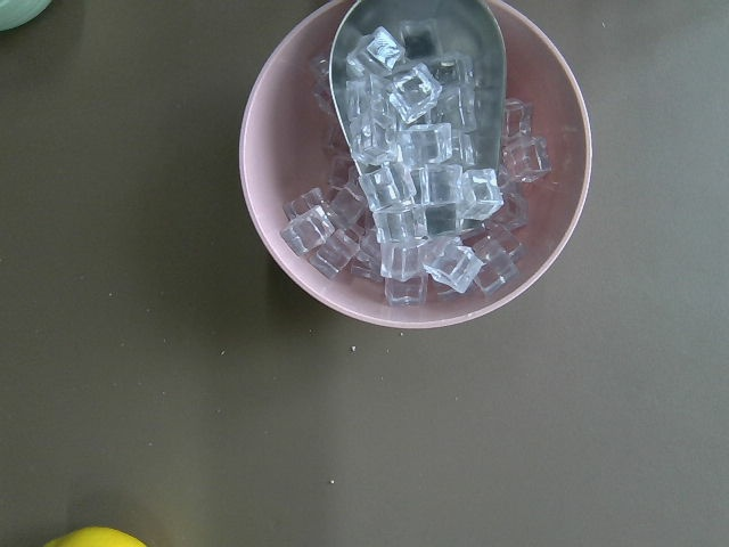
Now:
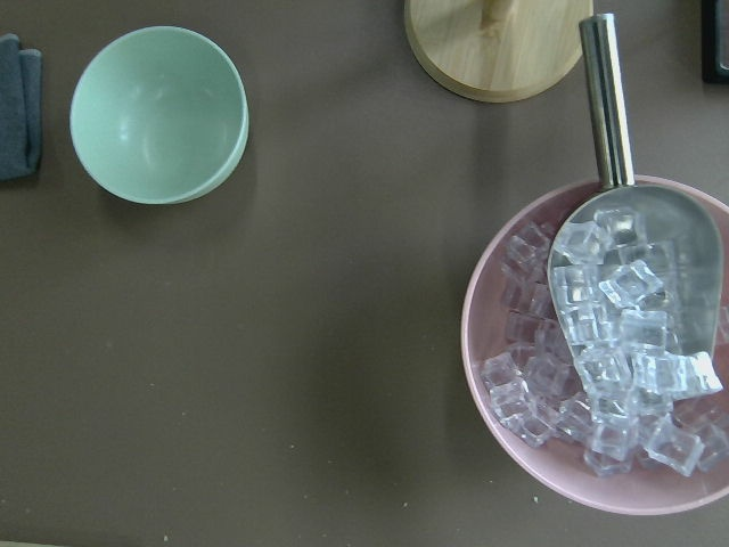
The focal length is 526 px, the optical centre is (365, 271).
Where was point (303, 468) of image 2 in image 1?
[121, 316]
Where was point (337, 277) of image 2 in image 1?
[163, 120]
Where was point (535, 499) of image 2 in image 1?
[353, 349]
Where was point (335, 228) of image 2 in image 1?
[163, 69]
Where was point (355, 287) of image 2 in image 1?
[181, 131]
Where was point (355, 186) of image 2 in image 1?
[186, 25]
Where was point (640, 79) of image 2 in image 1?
out of view
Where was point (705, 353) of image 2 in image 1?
[492, 170]
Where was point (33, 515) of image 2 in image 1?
out of view
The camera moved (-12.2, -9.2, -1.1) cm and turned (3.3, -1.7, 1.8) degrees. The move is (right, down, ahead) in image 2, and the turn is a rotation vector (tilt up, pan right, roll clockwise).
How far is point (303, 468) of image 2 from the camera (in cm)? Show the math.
Same point in image 1: (121, 316)
Lens distortion: small
With the camera's turn undone = (121, 316) rotated by (-3.3, 1.7, -1.8) degrees = (140, 353)
Shift in x = 140 − 303 = -163 px
Pixels from centre = 140 − 365 = -225 px
Depth = (focal length × move right − pixels from centre × move ahead) / shift = (526 × (-12.2) − (-225) × (-1.1)) / (-163) = (-6417.2 − 247.5) / (-163) = -6664.7 / (-163) = 40.9 cm
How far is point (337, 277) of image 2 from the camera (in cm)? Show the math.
Same point in image 1: (163, 120)
Lens distortion: small
With the camera's turn undone = (163, 120) rotated by (-3.3, 1.7, -1.8) degrees = (179, 160)
Shift in x = 179 − 337 = -158 px
Pixels from centre = 179 − 365 = -186 px
Depth = (focal length × move right − pixels from centre × move ahead) / shift = (526 × (-12.2) − (-186) × (-1.1)) / (-158) = (-6417.2 − 204.6) / (-158) = -6621.8 / (-158) = 41.9 cm
